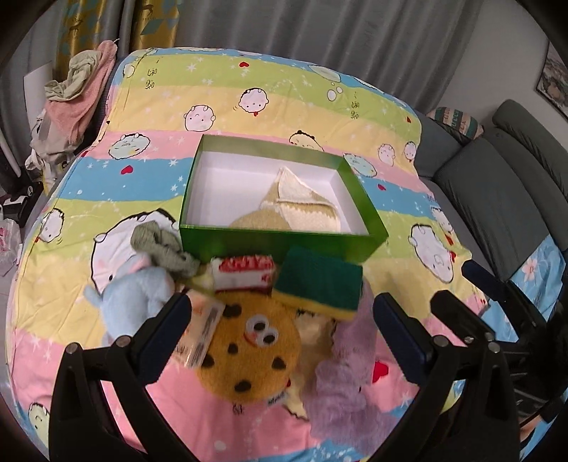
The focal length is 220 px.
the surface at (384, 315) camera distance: 3.6 inches
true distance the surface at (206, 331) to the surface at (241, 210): 7.9 inches
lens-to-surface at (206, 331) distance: 6.7 inches
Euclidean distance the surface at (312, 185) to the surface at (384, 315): 14.2 inches
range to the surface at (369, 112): 22.0 inches
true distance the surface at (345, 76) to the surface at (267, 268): 27.0 inches
